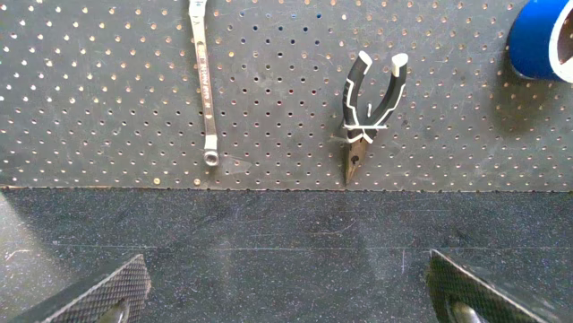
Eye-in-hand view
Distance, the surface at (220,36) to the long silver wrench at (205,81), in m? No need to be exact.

My estimate is 0.05 m.

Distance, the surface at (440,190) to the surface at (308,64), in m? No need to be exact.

My estimate is 0.25 m.

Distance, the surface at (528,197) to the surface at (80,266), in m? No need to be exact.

My estimate is 0.53 m.

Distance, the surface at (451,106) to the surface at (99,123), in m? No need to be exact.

My estimate is 0.41 m.

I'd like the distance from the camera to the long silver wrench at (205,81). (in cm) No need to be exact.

Its depth is about 31 cm.

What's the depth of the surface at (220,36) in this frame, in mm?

298 mm.

